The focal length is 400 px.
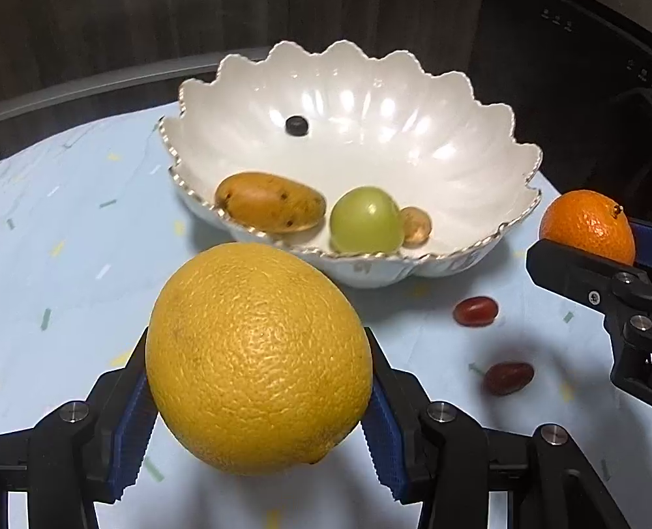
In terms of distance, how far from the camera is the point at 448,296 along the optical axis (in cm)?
26.2

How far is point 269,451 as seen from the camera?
0.07 m

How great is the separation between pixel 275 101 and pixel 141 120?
0.14 metres

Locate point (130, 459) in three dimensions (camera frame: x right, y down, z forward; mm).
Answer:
(-38, 41, 68)

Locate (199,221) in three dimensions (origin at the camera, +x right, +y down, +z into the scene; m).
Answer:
(-0.093, -0.032, 0.283)

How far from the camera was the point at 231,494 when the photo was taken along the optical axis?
0.559 feet

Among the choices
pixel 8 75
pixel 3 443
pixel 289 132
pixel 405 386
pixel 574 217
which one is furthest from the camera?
pixel 8 75

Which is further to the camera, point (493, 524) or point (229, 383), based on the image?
point (493, 524)

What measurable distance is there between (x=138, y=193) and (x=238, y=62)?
0.15m

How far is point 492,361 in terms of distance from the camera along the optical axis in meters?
0.23

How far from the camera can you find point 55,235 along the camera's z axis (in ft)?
0.84

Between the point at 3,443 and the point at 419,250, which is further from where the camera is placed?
the point at 419,250

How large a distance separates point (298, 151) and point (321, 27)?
440 mm

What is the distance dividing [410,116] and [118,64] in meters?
0.50

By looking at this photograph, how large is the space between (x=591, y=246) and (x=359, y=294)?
0.506ft

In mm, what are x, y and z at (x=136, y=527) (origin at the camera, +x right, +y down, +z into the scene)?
(-85, 132, 149)

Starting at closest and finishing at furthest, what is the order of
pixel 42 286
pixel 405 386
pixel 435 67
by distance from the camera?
pixel 405 386 < pixel 42 286 < pixel 435 67

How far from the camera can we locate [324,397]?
74 mm

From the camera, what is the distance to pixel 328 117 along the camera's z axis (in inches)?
14.55

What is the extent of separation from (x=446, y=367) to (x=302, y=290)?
17.4 cm

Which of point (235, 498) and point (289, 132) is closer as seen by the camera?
point (235, 498)

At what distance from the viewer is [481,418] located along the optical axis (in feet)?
0.69

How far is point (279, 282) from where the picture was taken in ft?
0.27
